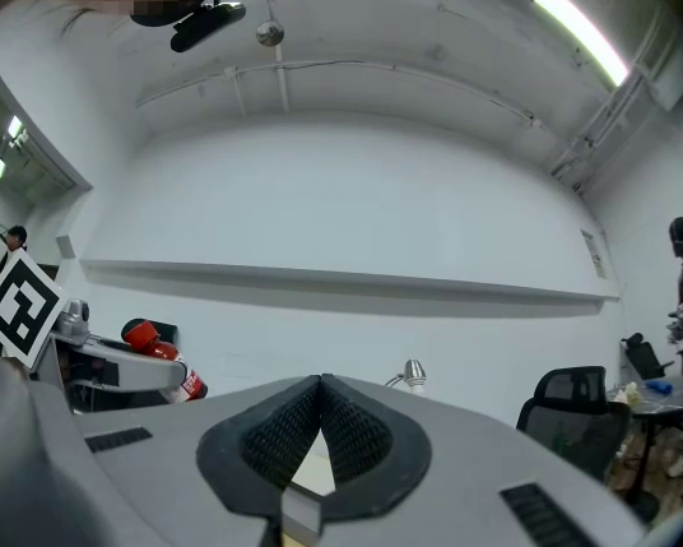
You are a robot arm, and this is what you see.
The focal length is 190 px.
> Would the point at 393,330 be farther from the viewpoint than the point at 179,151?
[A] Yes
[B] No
B
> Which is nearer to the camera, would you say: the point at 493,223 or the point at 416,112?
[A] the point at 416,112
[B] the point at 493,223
B
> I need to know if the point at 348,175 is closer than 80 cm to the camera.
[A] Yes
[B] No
B
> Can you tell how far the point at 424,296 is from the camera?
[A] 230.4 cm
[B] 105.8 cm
B
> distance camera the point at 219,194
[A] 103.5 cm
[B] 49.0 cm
A
